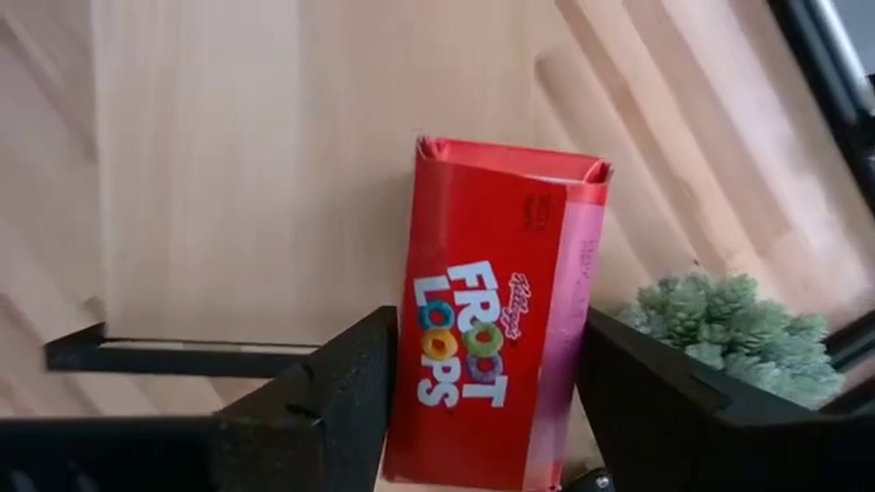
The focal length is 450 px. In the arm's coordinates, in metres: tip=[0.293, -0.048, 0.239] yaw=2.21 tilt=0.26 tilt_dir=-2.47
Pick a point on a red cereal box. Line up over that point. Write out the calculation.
Red cereal box: pixel (509, 200)
Going straight down, the gripper lands at: (488, 321)
Offset right in the image ≈ 0.001 m
Offset up in the image ≈ 0.029 m
Image right, in the arm's axes = (cos(yaw), sin(yaw)) = (cos(2.21), sin(2.21)) = (-0.597, 0.803)
Image up, in the arm's axes = (-sin(yaw), cos(yaw)) = (-0.803, -0.597)
Move = offset right × image right + offset up × image up = 0.001 × (-0.597, 0.803) + 0.029 × (-0.803, -0.597) = (-0.024, -0.017) m
New position = tip + move = (0.293, -0.048) + (-0.024, -0.017) = (0.269, -0.065) m
Distance to move = √((-0.024)² + (-0.017)²) = 0.029 m
Lined up before the move (within 0.02 m)? 0.029 ≥ 0.02, so no
